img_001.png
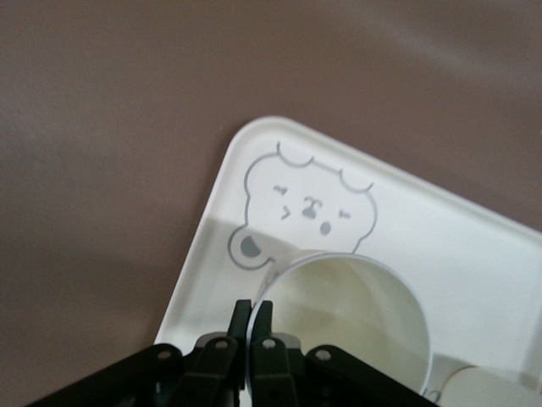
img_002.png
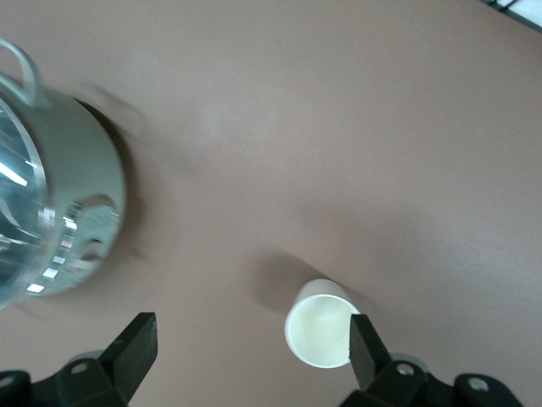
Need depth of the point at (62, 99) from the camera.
Roughly 349 mm

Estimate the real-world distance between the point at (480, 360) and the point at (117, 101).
Roughly 544 mm

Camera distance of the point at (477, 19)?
Roughly 351 mm

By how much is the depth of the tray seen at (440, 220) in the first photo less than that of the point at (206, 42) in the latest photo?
129 mm

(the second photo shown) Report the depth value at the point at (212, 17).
Roughly 380 mm

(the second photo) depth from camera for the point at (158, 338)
Roughly 435 mm

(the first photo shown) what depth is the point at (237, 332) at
Roughly 132 mm

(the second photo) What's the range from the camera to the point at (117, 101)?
Roughly 404 mm

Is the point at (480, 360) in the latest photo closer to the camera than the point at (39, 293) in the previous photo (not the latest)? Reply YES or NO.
NO

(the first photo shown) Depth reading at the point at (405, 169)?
Roughly 250 mm

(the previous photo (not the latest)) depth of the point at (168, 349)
Roughly 114 mm

